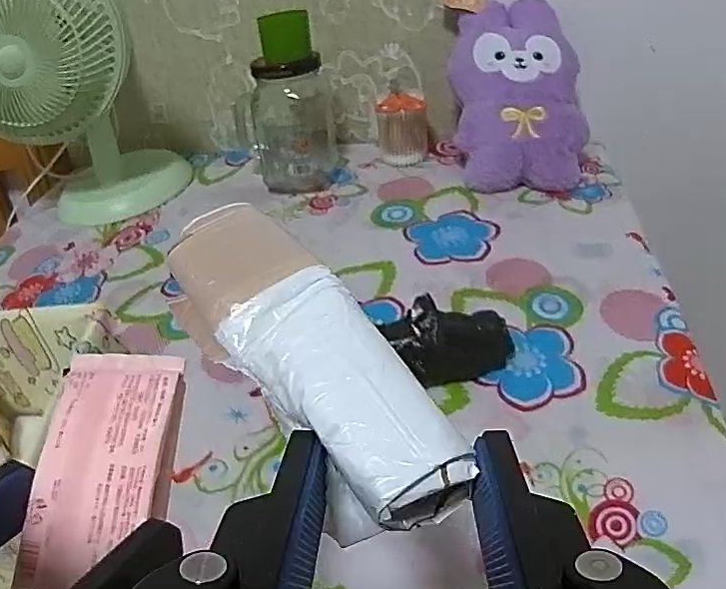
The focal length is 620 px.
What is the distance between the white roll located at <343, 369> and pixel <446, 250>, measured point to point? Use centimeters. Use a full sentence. Pixel <446, 250> lies at a distance from the white roll located at <343, 369> of about 41.4 centimeters.
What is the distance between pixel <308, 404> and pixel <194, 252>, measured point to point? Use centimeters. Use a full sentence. Pixel <194, 252> lies at a distance from pixel <308, 404> of about 5.5 centimeters.
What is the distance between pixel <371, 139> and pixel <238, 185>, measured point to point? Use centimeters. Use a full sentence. Pixel <238, 185> lies at a distance from pixel <371, 139> of about 18.1 centimeters.
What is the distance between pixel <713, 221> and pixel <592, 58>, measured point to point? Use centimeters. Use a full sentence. Pixel <592, 58> lies at a distance from pixel <713, 221> of about 29.2 centimeters.
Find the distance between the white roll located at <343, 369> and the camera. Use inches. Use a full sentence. The depth of the white roll located at <343, 369> is 4.9 inches.
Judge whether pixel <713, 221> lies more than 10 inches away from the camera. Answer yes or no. Yes.
